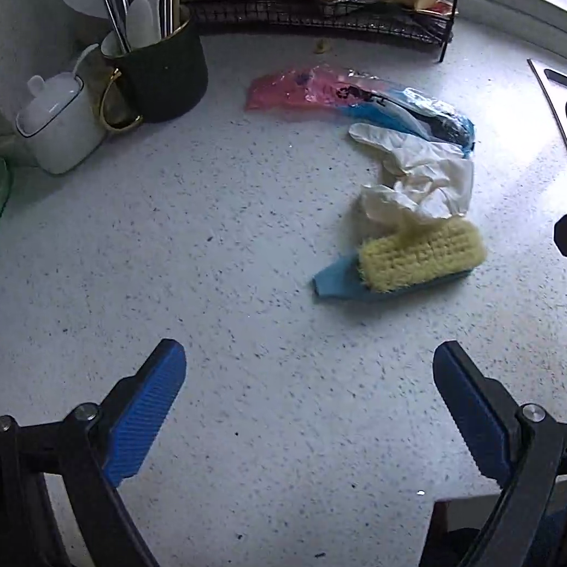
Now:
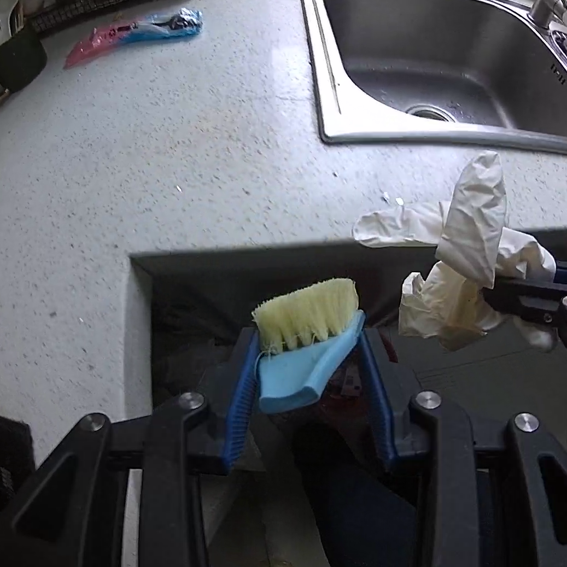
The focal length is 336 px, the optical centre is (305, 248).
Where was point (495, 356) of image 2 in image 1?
hidden
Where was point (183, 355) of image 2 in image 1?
hidden
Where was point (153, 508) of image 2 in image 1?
on the gripper
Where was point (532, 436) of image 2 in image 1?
on the gripper
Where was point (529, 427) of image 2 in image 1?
on the gripper
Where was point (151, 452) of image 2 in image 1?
on the gripper
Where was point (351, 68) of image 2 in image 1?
hidden
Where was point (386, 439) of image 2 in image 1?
on the gripper
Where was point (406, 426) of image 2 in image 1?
on the gripper
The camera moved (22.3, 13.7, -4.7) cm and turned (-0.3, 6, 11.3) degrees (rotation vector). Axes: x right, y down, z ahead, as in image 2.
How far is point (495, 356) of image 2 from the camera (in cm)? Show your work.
Match in image 1: hidden, so can't triangulate
Depth ≈ 92.9 cm
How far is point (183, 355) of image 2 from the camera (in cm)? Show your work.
Match in image 1: hidden, so can't triangulate
Depth ≈ 59.3 cm
